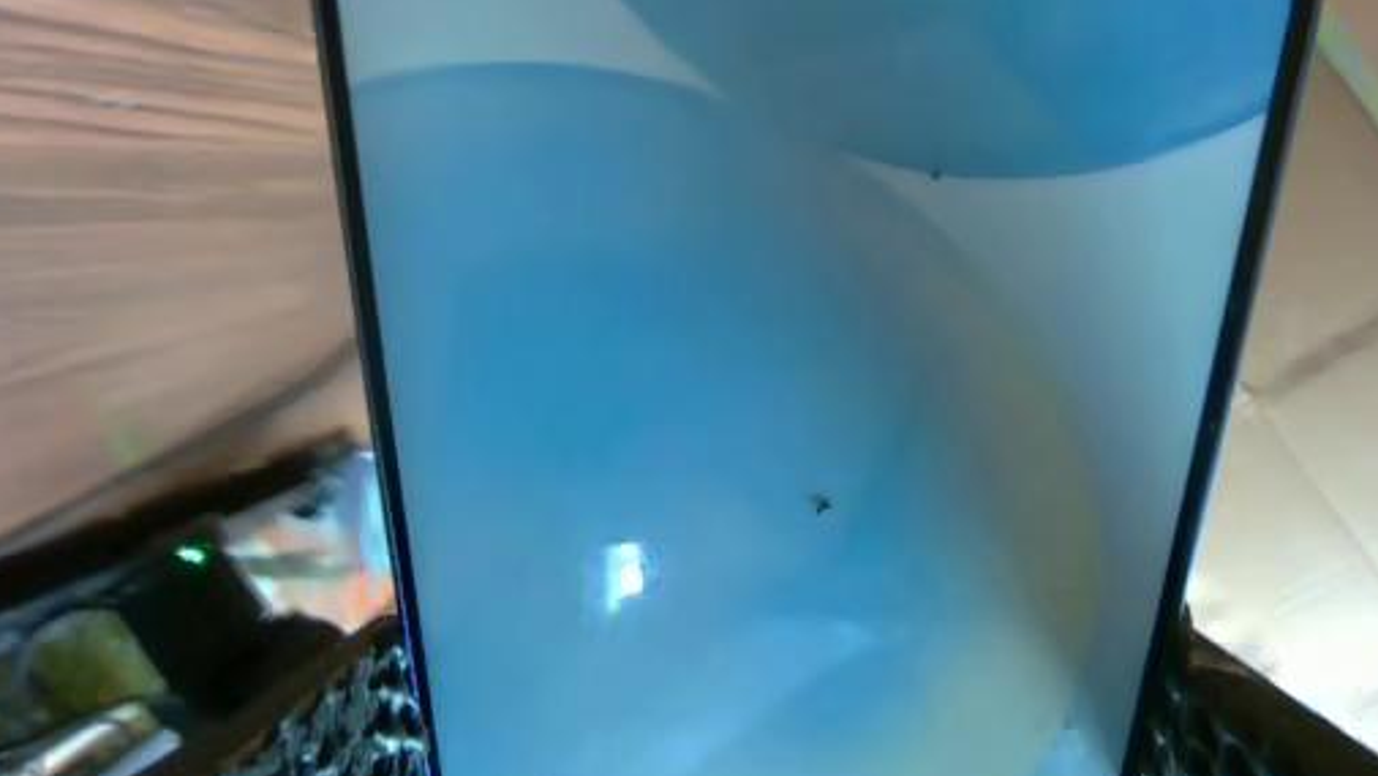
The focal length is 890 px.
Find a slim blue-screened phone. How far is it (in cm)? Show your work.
Pixel: (796, 404)
Edges: (363, 348), (1237, 348)
Span in the image = 1237 - 363 = 874 px
Physical span ~ 7.6 cm
Depth = focal length * physical span / span in the image = 890 * 7.6 / 874 = 7.7 cm
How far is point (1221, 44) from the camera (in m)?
0.066
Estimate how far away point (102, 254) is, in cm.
27.1
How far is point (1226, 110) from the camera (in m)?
0.068
